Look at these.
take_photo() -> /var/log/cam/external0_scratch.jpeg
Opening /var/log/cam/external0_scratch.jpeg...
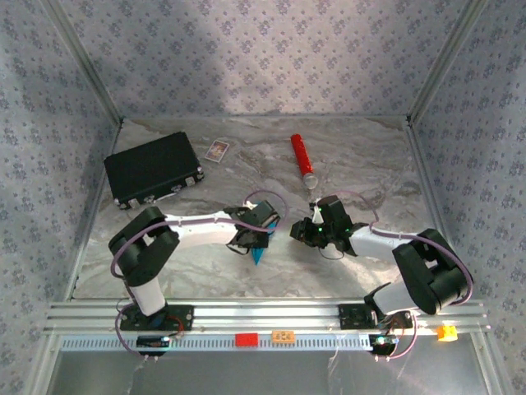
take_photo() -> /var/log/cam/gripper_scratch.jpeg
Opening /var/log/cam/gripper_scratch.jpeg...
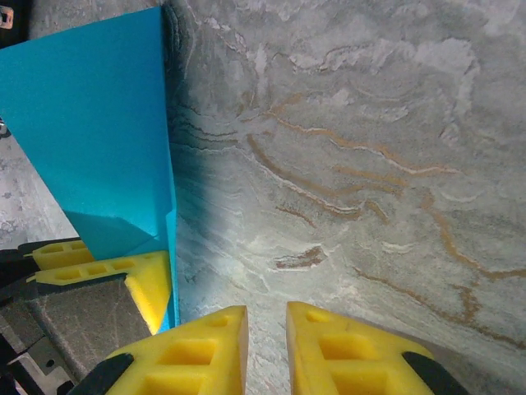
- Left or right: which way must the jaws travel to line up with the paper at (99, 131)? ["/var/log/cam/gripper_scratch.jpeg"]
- left
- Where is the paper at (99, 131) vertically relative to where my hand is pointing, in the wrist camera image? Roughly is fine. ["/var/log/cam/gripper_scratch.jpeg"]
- 39 millimeters up
